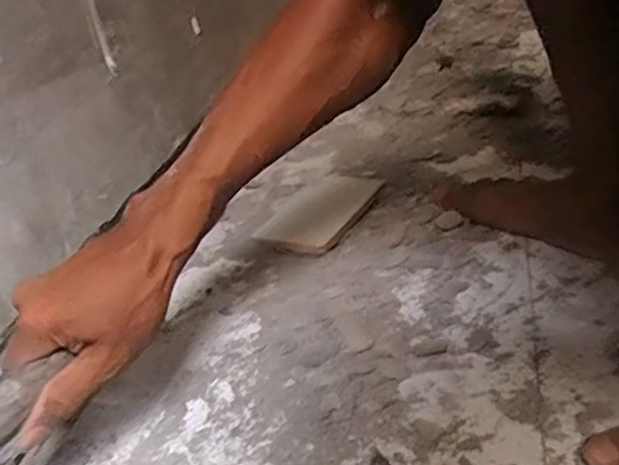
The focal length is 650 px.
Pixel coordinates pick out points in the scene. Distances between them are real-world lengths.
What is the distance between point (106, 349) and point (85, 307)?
0.089 feet

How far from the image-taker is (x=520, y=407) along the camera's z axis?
459 millimetres

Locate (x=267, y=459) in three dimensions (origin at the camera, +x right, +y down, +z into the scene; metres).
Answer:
(-0.029, 0.158, 0.448)

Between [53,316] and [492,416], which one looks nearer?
[53,316]

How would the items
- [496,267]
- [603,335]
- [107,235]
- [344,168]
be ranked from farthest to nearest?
[344,168]
[496,267]
[603,335]
[107,235]

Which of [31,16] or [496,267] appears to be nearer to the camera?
[31,16]

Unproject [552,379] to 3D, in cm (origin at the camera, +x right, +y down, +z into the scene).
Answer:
(18.3, 11.0, 47.9)

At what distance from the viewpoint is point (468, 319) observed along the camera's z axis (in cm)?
54.6

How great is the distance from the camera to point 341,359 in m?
0.52

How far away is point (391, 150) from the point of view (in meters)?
0.82

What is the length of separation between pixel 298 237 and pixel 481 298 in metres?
0.20

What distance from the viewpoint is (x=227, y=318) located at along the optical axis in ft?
1.91

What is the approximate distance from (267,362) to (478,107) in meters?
0.52

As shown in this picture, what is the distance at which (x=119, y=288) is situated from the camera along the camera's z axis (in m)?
0.38

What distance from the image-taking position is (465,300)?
0.57 metres

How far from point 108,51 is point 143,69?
2.67 inches

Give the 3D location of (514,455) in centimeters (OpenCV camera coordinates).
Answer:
(13.7, 14.9, 42.5)

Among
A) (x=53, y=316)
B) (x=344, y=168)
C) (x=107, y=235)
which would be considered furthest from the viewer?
(x=344, y=168)

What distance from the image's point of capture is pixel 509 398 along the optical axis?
468 mm

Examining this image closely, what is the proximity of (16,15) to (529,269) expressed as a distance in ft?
1.51

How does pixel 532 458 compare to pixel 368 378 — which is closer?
pixel 532 458

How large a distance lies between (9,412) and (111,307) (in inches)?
3.03

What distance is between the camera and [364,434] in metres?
0.45
